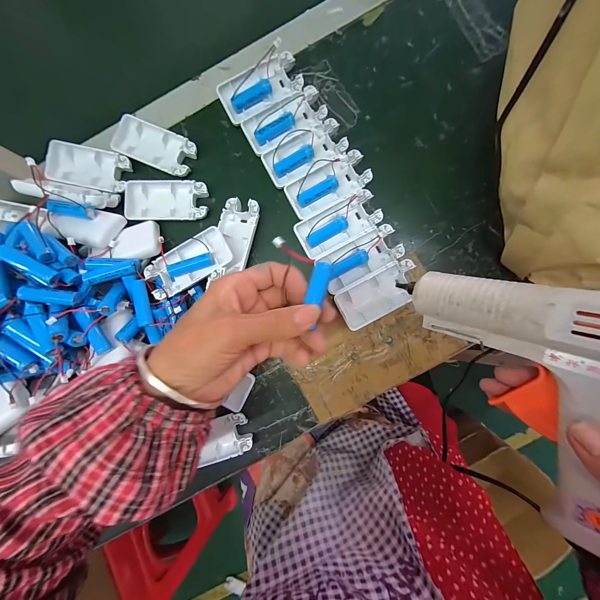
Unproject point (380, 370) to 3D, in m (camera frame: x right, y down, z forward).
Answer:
(0.091, 0.080, 0.290)

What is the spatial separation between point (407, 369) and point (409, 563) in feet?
0.528

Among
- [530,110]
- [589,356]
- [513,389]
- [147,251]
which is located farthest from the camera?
[147,251]

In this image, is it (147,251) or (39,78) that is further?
(39,78)

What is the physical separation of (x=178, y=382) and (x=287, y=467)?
0.294 meters

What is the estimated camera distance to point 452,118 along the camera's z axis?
0.970ft

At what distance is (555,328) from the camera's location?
0.509ft

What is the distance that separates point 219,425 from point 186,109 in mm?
382

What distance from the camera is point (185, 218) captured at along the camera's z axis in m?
0.292

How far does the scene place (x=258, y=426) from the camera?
29.5 centimetres

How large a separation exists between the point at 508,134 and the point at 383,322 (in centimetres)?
21.0

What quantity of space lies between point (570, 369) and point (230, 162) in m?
0.355

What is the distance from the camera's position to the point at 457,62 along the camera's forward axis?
0.300 m

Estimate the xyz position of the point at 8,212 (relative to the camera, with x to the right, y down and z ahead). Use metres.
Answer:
(-0.321, -0.097, 0.282)

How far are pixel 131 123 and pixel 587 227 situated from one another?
451 millimetres

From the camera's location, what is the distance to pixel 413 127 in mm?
299

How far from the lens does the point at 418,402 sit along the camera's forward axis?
41.3cm

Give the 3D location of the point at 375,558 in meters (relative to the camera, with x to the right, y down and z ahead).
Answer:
(0.067, 0.230, 0.228)

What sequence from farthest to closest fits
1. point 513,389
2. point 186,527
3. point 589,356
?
point 186,527, point 513,389, point 589,356

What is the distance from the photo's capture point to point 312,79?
11.95 inches

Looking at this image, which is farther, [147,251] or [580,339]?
[147,251]

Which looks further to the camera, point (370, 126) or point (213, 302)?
point (370, 126)

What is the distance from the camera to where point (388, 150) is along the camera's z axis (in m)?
0.300
